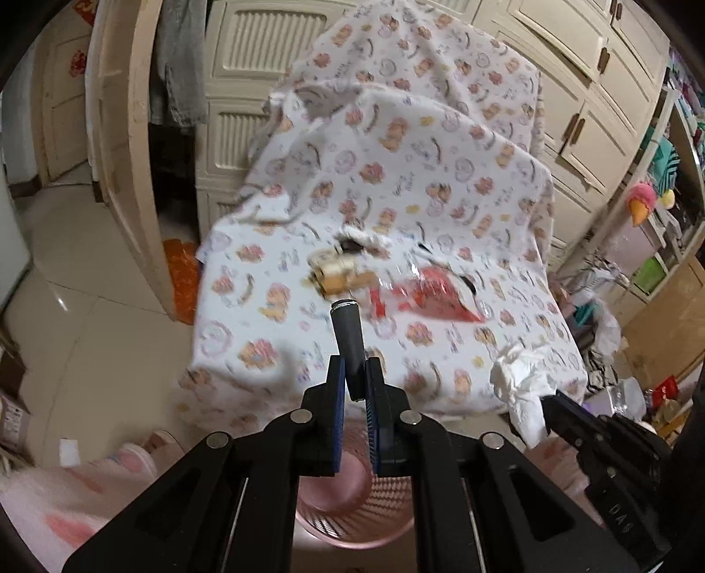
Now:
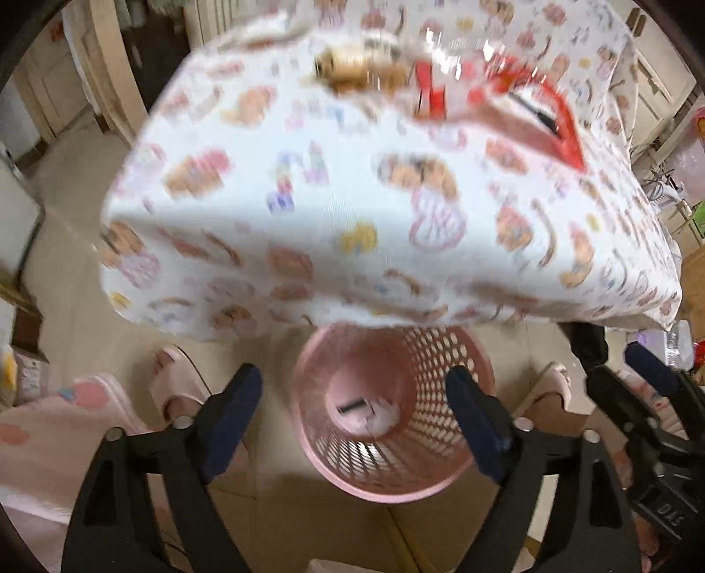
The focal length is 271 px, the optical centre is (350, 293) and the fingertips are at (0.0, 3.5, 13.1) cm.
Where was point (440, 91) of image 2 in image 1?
[382, 305]
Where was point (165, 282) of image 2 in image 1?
[216, 399]
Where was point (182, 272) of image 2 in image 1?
[228, 395]
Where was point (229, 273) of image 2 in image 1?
[257, 398]
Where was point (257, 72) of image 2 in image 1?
[272, 262]
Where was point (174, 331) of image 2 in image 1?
[206, 427]
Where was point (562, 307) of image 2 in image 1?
[462, 411]
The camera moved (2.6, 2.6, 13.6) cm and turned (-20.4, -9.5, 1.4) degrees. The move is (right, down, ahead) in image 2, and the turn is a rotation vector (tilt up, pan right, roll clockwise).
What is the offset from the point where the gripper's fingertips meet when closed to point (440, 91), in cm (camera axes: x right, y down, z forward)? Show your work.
Match in image 1: (382, 305)
Lens distortion: too large to triangulate
Depth ≈ 11.0 cm
Right of the camera ≈ 4.8 cm
Down from the camera ≈ -10.9 cm
Offset = (right, down, depth) − fingertips = (4.8, -10.9, 11.0) − (0.0, 3.5, 13.1) = (4.8, -14.4, -2.1) cm
Is that point where the fingertips would close? no
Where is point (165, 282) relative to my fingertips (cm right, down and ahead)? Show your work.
Match in image 1: (216, 399)
Lens distortion: noticeable, but triangulation still works here
With the camera's turn undone = (216, 399) rotated by (20.4, 9.5, -1.4) degrees = (276, 297)
Disparity in x = 276 − 165 = 111 px
Pixels from centre = 276 − 350 = -74 px
Depth = (focal length × move right − pixels from centre × move ahead) ÷ disparity = (271 × 2.6 − (-74) × 13.6) ÷ 111 = (704.6 − (-1006.4)) ÷ 111 = 1711 ÷ 111 = 15.4 cm
Right of the camera ≈ -12.6 cm
Down from the camera ≈ -0.8 cm
Offset = (right, down, depth) − fingertips = (-12.6, -0.8, 15.4) − (0.0, 3.5, 13.1) = (-12.6, -4.3, 2.3) cm
Is that point where the fingertips would close? no
